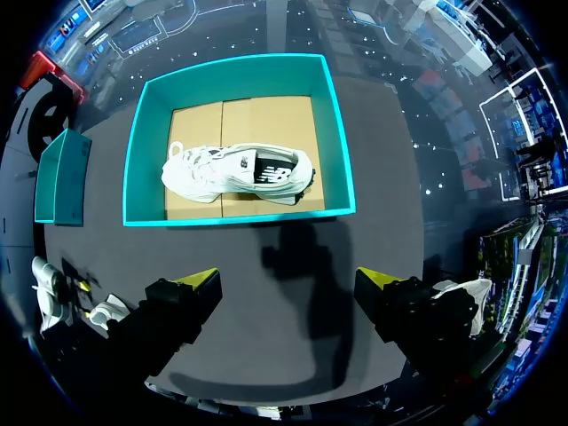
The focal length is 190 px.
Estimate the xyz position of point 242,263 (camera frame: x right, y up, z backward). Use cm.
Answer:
(-9.3, -12.0, -36.7)

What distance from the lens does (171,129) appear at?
376 mm

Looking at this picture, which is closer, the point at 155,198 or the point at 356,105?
the point at 155,198

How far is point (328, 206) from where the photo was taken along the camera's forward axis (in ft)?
1.154

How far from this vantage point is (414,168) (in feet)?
1.353

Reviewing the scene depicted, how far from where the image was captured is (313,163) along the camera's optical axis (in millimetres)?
390

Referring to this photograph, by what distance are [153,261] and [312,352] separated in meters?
0.444

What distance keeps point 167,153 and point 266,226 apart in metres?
0.298

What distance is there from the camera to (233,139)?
1.257 feet

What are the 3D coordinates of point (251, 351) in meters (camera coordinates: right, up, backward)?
(-0.088, -0.351, -0.346)

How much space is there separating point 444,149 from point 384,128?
35.5cm

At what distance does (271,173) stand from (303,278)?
221 millimetres

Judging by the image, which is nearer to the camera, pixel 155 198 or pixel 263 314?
pixel 155 198

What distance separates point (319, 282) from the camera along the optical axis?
372 millimetres

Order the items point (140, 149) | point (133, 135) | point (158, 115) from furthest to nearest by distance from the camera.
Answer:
point (158, 115) > point (140, 149) > point (133, 135)

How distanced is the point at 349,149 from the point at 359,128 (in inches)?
2.78

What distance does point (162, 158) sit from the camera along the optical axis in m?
0.358

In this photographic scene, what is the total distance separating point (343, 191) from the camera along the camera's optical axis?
0.889 ft

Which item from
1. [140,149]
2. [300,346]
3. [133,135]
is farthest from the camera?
[300,346]

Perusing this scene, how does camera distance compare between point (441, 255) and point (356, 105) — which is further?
point (441, 255)

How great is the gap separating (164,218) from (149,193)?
0.251ft

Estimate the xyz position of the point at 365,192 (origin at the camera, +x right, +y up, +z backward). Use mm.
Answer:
(172, 28, -396)

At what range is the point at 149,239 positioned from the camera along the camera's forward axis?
14.05 inches
